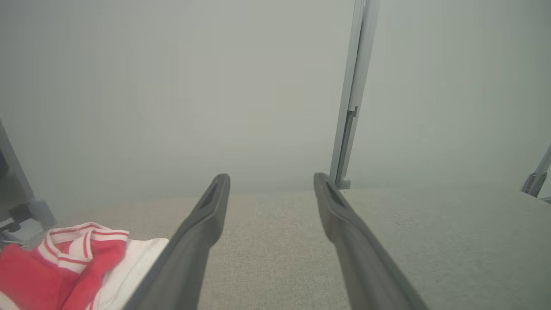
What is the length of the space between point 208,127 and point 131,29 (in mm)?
299

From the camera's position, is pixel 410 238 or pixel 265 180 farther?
pixel 265 180

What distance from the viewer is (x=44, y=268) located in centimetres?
20.9

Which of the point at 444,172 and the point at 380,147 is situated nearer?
the point at 380,147

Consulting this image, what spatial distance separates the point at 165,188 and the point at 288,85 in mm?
493

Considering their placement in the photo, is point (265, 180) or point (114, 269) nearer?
point (114, 269)

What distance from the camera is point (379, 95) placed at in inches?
26.55

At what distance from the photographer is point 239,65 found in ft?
1.871

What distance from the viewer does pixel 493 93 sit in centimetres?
71.4

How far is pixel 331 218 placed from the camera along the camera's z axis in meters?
0.085

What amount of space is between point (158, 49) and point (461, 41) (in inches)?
34.81

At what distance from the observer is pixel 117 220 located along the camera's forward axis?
0.357m

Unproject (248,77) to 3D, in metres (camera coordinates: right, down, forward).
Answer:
(-0.074, -0.204, 0.586)

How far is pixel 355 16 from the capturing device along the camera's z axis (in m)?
0.573

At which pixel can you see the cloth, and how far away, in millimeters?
(72,263), 219 millimeters

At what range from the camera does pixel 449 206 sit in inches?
15.98

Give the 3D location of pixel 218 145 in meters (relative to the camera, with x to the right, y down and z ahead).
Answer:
(-0.172, -0.018, 0.644)

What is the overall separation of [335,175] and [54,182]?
0.887 m
